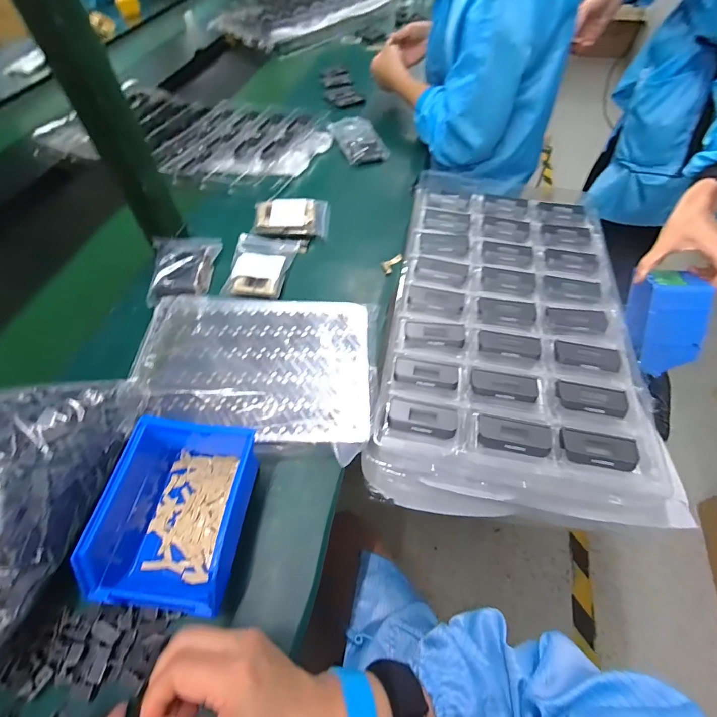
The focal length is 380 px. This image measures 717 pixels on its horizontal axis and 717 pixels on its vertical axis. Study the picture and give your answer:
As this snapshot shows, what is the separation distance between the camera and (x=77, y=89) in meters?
0.393

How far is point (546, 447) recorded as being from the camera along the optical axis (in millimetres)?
403

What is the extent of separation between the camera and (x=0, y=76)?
1066mm

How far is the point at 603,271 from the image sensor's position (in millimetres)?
556

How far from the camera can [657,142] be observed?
862 millimetres

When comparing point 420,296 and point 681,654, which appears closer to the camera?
point 420,296

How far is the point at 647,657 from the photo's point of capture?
0.900 meters

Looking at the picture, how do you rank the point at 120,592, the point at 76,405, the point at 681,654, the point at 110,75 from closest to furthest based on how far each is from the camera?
the point at 120,592, the point at 76,405, the point at 110,75, the point at 681,654

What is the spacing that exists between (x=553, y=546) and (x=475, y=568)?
0.698 ft

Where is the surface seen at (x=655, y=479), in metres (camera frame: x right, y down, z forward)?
(0.299, 0.122, 0.382)

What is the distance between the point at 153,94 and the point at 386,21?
81.1cm

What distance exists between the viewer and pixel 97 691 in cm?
28.6

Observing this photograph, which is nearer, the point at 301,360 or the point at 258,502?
the point at 258,502

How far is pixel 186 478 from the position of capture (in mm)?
379

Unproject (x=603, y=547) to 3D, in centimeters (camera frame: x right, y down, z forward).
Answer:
(65.7, 50.6, 101.9)

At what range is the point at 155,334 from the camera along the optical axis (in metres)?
0.465

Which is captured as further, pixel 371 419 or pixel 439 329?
pixel 439 329

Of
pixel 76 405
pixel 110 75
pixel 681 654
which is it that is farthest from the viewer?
pixel 681 654

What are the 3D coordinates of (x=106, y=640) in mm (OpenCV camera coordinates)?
(-200, 223, 301)

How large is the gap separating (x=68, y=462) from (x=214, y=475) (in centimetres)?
12.0

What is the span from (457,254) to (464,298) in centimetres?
9.4

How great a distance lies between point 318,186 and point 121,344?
0.416 metres

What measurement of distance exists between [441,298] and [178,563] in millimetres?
424
